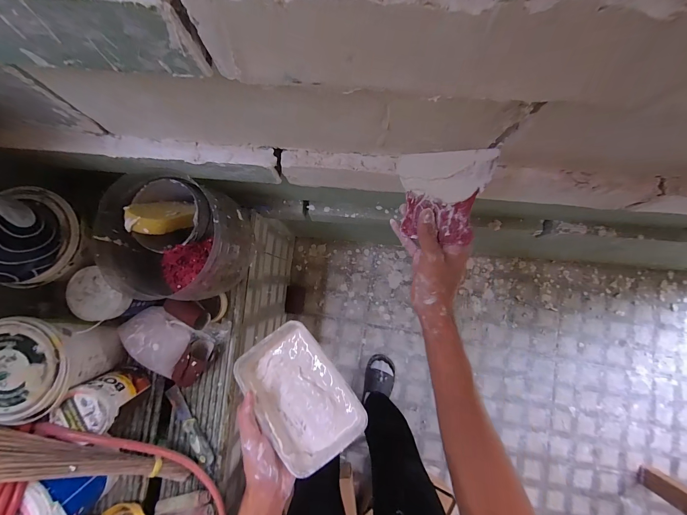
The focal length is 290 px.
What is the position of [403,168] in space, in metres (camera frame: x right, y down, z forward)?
(0.078, -0.114, 0.378)

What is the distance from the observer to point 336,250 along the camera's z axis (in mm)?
1235

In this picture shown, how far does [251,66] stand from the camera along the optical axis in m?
0.261

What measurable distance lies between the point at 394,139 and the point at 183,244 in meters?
0.416

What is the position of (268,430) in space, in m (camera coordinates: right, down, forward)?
(-0.095, 0.219, 0.371)

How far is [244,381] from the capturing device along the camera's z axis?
1.285 feet

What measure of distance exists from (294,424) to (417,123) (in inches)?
17.23

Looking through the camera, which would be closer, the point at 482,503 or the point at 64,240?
the point at 482,503

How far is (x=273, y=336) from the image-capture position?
0.409 metres

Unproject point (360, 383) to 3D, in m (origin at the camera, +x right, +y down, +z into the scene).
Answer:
(0.071, 0.508, 1.189)

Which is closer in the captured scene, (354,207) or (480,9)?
(480,9)

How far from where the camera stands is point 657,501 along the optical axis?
109.0cm

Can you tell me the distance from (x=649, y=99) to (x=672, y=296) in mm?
1392

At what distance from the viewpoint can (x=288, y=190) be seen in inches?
28.99

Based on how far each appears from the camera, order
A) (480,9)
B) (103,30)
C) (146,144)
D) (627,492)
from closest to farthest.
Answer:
(480,9)
(103,30)
(146,144)
(627,492)

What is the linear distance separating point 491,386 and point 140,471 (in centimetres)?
116.1

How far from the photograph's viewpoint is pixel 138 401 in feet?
2.276

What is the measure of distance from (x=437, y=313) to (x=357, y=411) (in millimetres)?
165

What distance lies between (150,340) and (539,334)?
1332mm

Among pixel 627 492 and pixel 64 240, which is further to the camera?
pixel 627 492

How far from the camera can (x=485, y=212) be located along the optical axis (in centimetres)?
71.5

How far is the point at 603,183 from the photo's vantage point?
44.3cm

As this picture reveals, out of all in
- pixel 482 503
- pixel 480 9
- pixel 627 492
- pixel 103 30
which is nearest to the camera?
pixel 480 9
